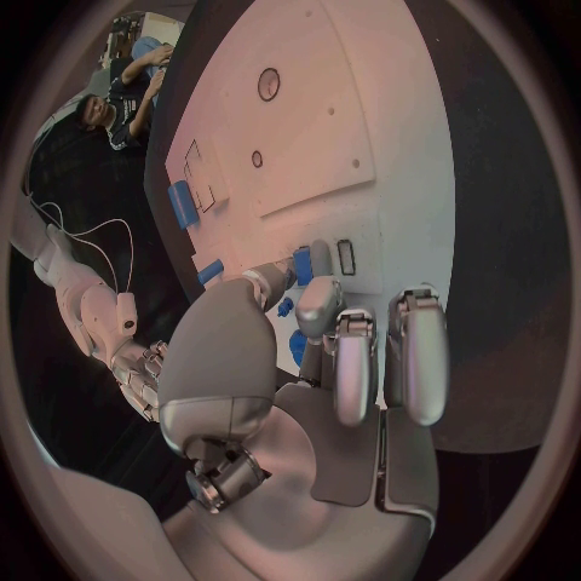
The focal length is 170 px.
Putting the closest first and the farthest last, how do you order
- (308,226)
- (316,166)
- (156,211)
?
1. (316,166)
2. (308,226)
3. (156,211)

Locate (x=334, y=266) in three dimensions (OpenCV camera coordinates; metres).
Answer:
(0.033, -0.016, 0.131)

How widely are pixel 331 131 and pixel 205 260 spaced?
0.840 feet

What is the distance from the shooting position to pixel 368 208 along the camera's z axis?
102mm

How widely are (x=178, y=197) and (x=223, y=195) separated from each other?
10.0 centimetres

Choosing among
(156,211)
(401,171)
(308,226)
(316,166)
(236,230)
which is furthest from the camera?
(156,211)

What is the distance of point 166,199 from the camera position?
301 millimetres

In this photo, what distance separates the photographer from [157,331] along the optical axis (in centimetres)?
84.0

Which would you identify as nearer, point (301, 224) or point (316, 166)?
point (316, 166)

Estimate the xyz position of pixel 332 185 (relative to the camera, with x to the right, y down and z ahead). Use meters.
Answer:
(0.026, -0.057, 0.102)

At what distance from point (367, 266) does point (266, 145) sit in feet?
0.36

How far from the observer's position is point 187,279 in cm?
44.0

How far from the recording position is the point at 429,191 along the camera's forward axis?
74 mm

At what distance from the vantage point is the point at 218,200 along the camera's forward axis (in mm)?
163

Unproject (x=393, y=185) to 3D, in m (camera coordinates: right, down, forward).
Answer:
(0.064, -0.053, 0.085)

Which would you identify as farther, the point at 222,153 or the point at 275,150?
the point at 222,153

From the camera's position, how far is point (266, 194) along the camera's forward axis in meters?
0.14

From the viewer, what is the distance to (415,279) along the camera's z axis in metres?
0.10

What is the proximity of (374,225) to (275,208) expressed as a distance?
8.2 cm

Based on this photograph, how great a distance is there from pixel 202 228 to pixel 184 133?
125 millimetres

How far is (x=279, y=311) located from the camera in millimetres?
190

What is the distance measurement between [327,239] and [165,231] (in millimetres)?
508

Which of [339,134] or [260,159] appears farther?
[260,159]
